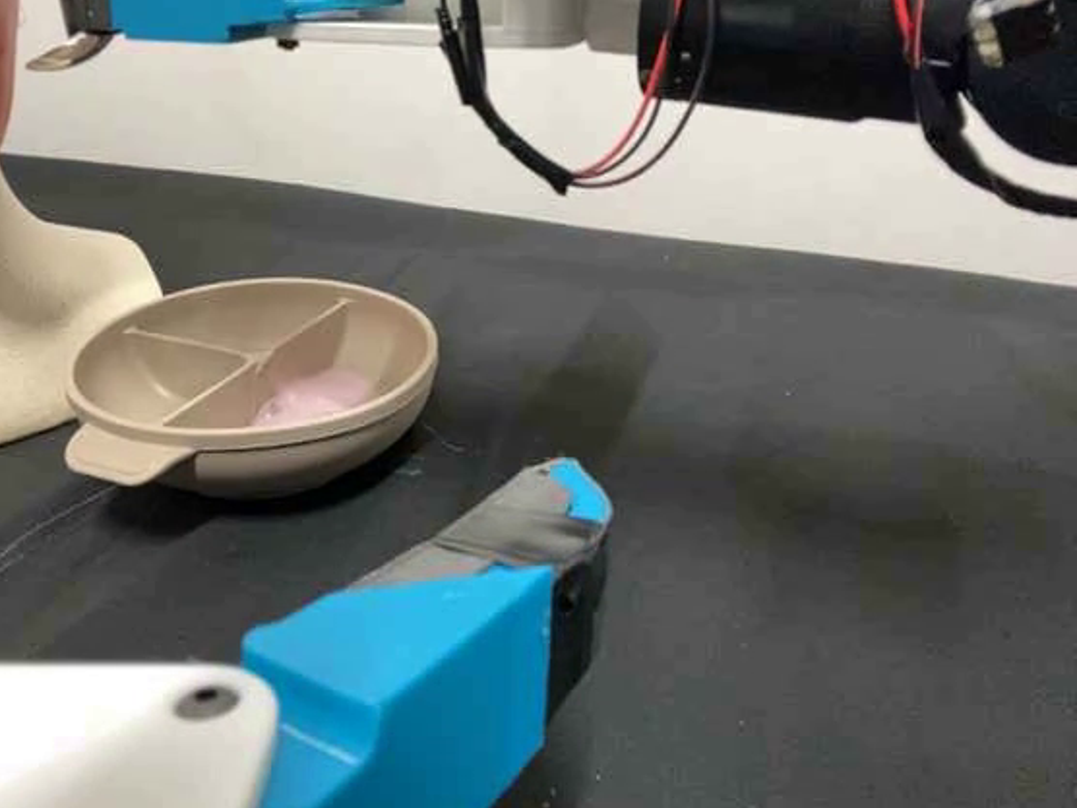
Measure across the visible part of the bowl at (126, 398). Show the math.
True size ~ 15.9 cm
Edge pixels: (68, 388), (430, 388)
Apparent size = 430 - 68 = 362 px
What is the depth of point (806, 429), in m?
0.43
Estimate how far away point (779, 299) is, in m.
0.56
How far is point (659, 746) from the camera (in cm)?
28.1
